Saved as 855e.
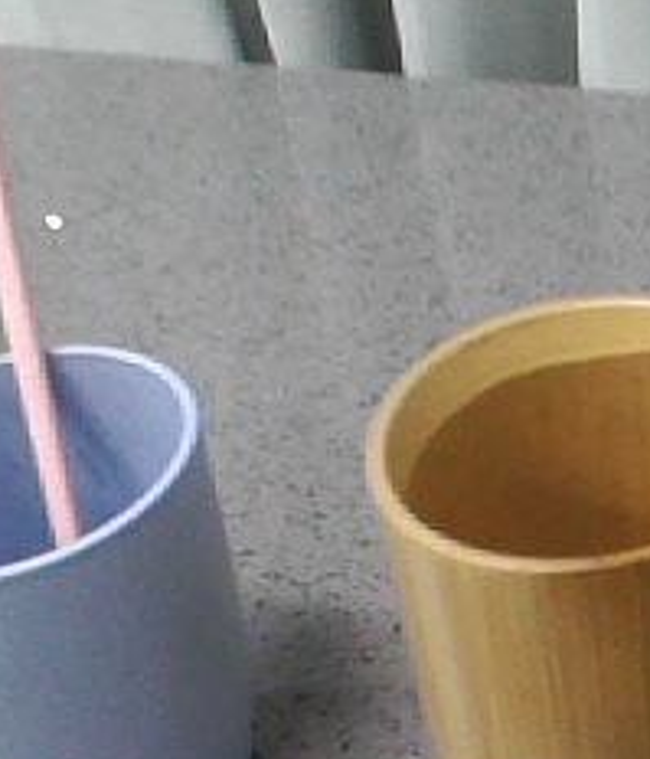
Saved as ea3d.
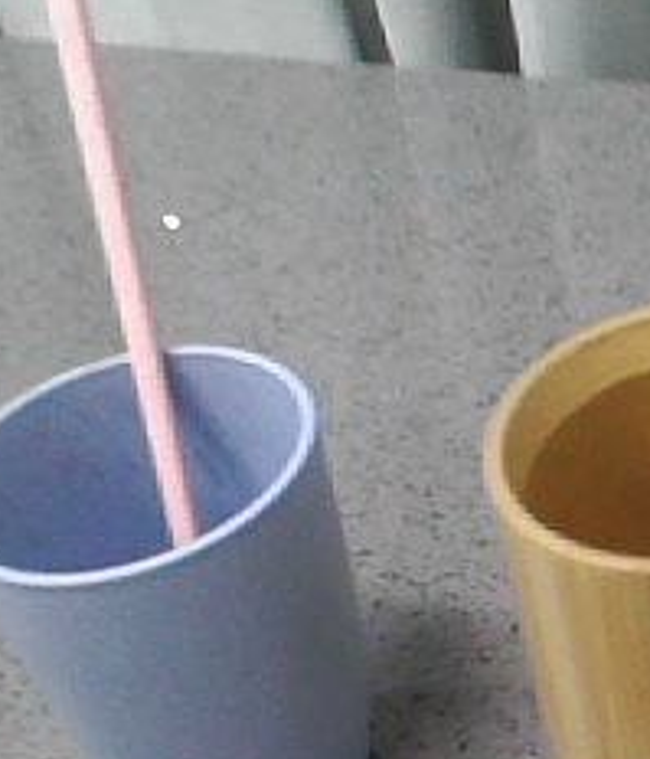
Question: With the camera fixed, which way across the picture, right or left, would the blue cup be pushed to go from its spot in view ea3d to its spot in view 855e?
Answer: Left

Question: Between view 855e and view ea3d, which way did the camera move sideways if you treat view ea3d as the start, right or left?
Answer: Right

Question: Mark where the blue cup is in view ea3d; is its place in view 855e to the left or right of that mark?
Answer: Left

